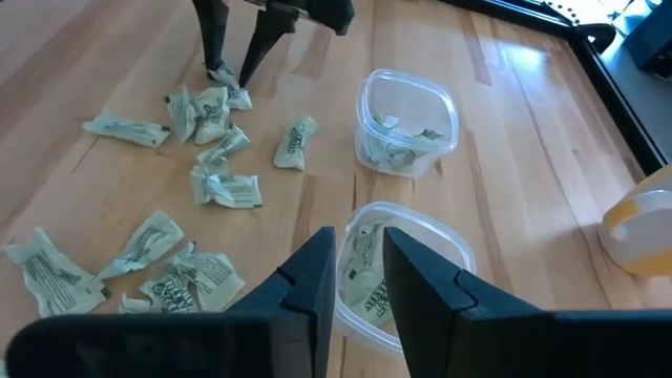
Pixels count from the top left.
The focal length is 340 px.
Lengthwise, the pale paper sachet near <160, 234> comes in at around 4.6 centimetres.
